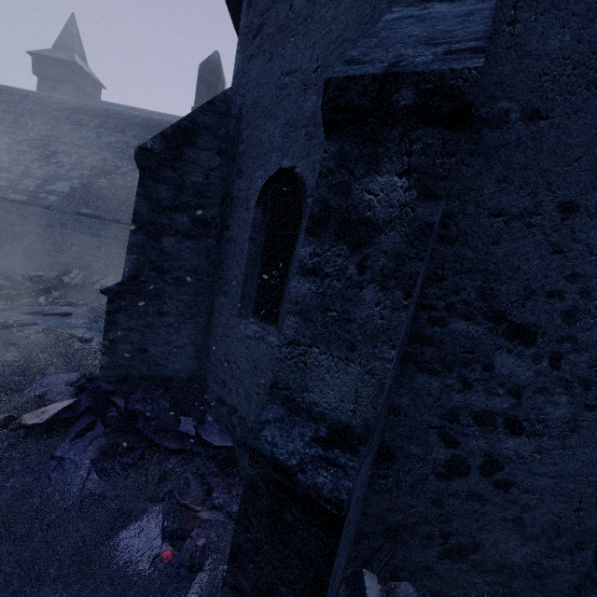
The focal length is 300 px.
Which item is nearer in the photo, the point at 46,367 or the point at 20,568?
the point at 20,568

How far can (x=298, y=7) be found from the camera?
3.26 metres

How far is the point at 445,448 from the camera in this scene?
2.59 meters

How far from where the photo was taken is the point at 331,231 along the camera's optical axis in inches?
61.0

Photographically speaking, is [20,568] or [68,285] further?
[68,285]

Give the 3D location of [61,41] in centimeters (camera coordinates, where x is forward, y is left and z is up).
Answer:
(2794, 2222, 2405)

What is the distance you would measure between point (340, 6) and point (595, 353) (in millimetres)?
3781

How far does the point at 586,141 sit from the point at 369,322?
2242 mm

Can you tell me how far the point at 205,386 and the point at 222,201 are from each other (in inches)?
114

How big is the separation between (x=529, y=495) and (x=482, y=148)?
2.99 meters

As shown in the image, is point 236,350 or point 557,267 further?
point 236,350

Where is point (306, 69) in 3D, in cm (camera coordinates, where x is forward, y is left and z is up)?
(312, -8, 239)

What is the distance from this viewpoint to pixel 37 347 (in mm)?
6223

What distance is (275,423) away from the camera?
1.63 meters

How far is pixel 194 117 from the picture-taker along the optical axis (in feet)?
13.0

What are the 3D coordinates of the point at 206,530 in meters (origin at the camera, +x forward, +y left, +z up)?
(2.91, 0.90, -2.26)

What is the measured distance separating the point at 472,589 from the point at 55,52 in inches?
1680

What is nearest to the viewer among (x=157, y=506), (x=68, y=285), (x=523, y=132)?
(x=523, y=132)

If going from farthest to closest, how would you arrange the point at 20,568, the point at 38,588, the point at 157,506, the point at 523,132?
the point at 157,506 > the point at 20,568 > the point at 38,588 > the point at 523,132

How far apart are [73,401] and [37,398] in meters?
0.91

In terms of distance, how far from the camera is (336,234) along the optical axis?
60.6 inches

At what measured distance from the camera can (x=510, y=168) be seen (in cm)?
219

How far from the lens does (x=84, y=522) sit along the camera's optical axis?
117 inches
